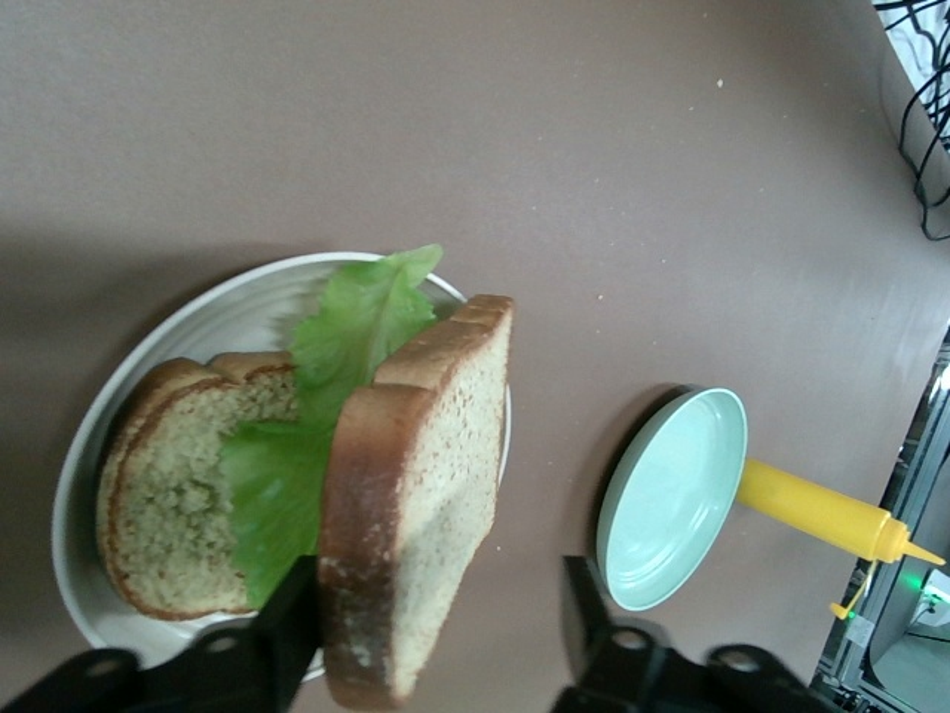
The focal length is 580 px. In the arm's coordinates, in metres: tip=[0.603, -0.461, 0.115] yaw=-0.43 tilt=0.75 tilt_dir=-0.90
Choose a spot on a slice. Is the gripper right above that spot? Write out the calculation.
Slice: pixel (164, 531)
Where the gripper would land: (440, 576)
Gap right in the image ≈ -0.055 m
Gap up in the image ≈ -0.014 m, ignoring height (the point only appears above the landing spot because of the viewpoint)
Image right, in the arm's axes = (cos(yaw), sin(yaw)) = (cos(-0.43), sin(-0.43)) = (0.909, -0.417)
Image up, in the arm's axes = (-sin(yaw), cos(yaw)) = (0.417, 0.909)
Move = gap right * image right + gap up * image up = -0.055 * (0.909, -0.417) + (-0.014) * (0.417, 0.909) = (-0.056, 0.010) m
Goal = tip + move = (0.603, -0.461) + (-0.056, 0.010) = (0.547, -0.451) m
Distance to move = sqrt((-0.056)^2 + 0.010^2) = 0.057 m
Lined up (within 0.02 m)? 0.057 >= 0.02, so no
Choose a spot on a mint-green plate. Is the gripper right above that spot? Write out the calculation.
Mint-green plate: pixel (674, 483)
Where the gripper would land: (440, 576)
Gap right in the image ≈ 0.336 m
Gap up in the image ≈ -0.184 m, ignoring height (the point only appears above the landing spot because of the viewpoint)
Image right, in the arm's axes = (cos(yaw), sin(yaw)) = (cos(-0.43), sin(-0.43)) = (0.909, -0.417)
Image up, in the arm's axes = (-sin(yaw), cos(yaw)) = (0.417, 0.909)
Move = gap right * image right + gap up * image up = 0.336 * (0.909, -0.417) + (-0.184) * (0.417, 0.909) = (0.229, -0.307) m
Goal = tip + move = (0.603, -0.461) + (0.229, -0.307) = (0.832, -0.768) m
Distance to move = sqrt(0.229^2 + (-0.307)^2) = 0.383 m
Lined up (within 0.02 m)? 0.383 >= 0.02, so no
